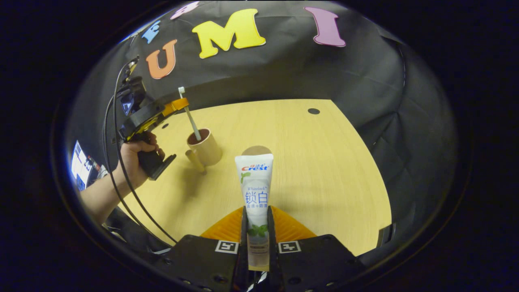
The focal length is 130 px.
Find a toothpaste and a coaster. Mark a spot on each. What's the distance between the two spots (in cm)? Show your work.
Toothpaste: at (256, 194), depth ≈ 13.0 cm
Coaster: at (256, 150), depth ≈ 36.9 cm
Gap in the image plane ≈ 5.2 cm
Depth gap = 36.9 - 13.0 = 23.9 cm
Distance = √(gap in the image plane² + depth gap²) = √(5.2² + 23.9²) = 24.5 cm
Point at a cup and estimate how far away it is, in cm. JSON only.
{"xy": [204, 147], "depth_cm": 29.6}
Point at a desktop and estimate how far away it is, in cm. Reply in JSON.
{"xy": [316, 170], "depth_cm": 29.7}
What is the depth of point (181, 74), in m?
0.516
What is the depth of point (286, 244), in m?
0.062
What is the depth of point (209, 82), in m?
0.569
